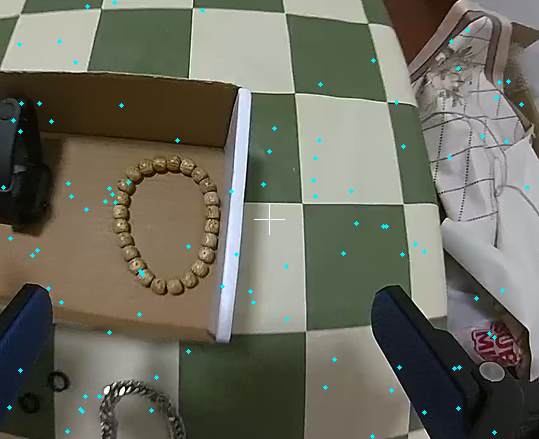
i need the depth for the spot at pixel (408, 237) 10.1 in.
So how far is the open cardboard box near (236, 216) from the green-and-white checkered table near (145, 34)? About 7.2 in.
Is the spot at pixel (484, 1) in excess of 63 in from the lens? No.
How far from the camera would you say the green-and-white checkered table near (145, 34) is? The camera is 10.1 in from the green-and-white checkered table near (145, 34).
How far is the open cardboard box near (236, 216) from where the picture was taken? Looks like 6.4 in.
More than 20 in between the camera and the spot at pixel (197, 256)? No.
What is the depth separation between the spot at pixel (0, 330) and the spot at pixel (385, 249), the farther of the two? The gap is 7.0 in.
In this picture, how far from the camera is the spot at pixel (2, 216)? It's 7.3 in away.
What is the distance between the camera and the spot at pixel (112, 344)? The spot at pixel (112, 344) sits about 8.1 in away.
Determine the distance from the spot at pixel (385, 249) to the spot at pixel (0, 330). That's roughly 8.9 in.
